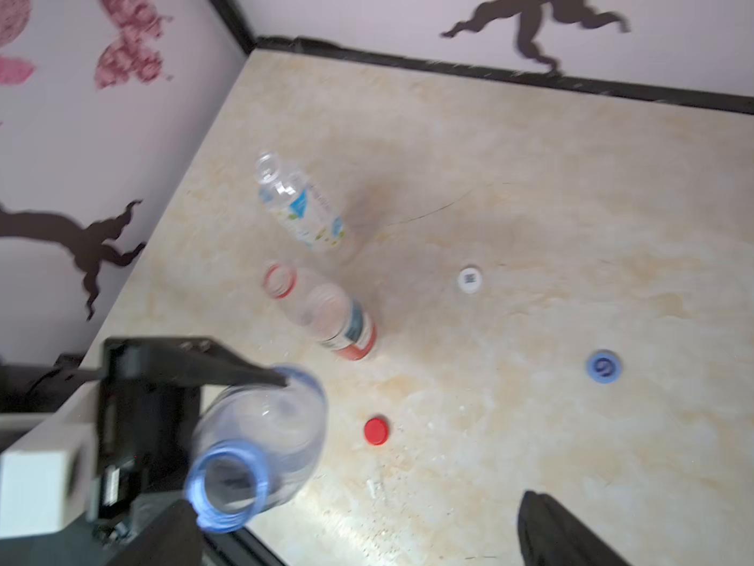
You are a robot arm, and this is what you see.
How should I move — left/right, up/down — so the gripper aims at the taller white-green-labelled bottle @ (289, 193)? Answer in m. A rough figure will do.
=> Left 0.08 meters, up 0.02 meters.
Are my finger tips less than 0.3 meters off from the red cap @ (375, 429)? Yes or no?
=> No.
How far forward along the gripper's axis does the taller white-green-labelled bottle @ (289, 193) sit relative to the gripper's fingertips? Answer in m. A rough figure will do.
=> 0.34 meters.
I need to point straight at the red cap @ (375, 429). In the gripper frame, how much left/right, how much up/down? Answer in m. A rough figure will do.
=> Right 0.02 meters, down 0.24 meters.
